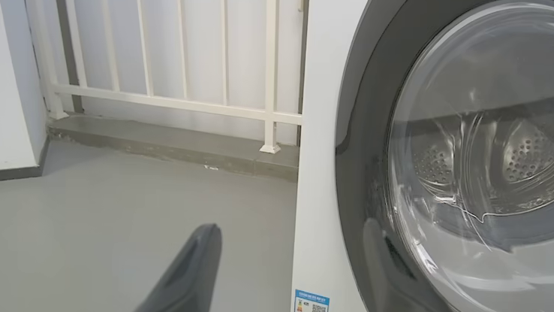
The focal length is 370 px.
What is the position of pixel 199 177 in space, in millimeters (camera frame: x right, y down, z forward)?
(-274, 76, 1350)

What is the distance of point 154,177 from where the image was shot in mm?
1333

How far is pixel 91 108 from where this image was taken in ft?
5.556

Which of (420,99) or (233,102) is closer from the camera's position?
(420,99)

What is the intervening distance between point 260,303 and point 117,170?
0.841 m

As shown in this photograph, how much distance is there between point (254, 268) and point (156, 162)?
74.7 centimetres

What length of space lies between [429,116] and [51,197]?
112.6 cm

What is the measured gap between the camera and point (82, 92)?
1573mm

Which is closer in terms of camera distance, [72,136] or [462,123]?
[462,123]

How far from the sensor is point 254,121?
1.454m

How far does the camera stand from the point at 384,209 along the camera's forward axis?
0.517 m

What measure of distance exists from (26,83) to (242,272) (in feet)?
3.321

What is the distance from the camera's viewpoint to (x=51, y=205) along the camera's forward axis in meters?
1.123

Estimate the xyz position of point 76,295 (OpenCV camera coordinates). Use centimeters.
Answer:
(-41.0, 28.5, 78.0)

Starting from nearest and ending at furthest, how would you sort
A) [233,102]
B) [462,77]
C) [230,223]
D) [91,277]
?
1. [462,77]
2. [91,277]
3. [230,223]
4. [233,102]

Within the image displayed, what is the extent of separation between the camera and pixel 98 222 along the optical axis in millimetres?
1040

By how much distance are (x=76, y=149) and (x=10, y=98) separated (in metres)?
0.399

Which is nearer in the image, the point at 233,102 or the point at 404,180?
the point at 404,180

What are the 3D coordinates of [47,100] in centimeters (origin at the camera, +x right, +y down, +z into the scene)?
(-94.3, -22.8, 160.1)

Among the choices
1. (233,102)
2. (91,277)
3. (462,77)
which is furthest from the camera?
(233,102)

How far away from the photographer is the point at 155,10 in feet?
4.517

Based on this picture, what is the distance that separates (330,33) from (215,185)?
2.891 ft

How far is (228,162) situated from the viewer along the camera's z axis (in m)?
1.387
